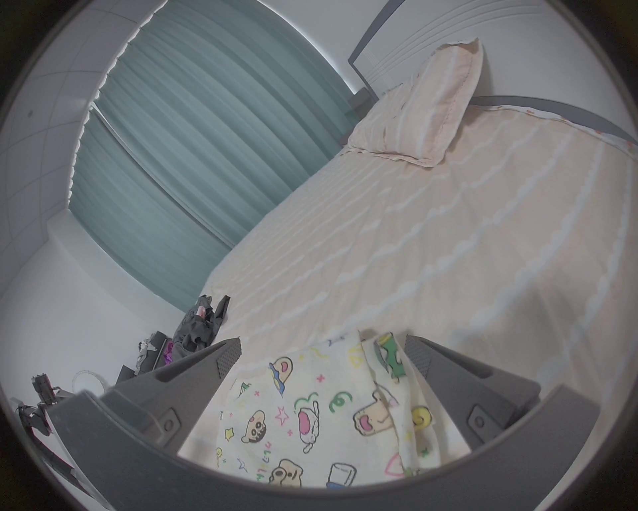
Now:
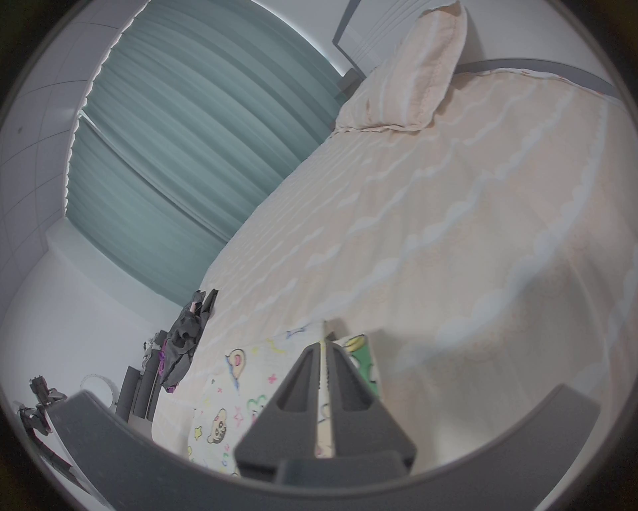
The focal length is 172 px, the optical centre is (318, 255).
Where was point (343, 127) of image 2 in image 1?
[356, 147]
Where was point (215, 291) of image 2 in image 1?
[227, 298]
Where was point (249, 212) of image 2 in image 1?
[255, 220]
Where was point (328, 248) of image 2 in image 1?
[354, 268]
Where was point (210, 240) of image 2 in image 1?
[214, 244]
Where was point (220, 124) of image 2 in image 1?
[232, 131]
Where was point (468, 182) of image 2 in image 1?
[472, 225]
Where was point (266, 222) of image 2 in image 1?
[279, 233]
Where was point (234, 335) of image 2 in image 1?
[258, 341]
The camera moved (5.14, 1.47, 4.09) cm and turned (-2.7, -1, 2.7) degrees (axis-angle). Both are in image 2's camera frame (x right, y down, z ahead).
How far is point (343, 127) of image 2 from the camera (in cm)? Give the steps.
In image 1: (356, 147)
Lens distortion: too large to triangulate
Estimated depth ~ 64.4 cm
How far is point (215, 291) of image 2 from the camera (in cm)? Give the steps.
In image 1: (227, 298)
Lens distortion: too large to triangulate
Estimated depth ~ 57.0 cm
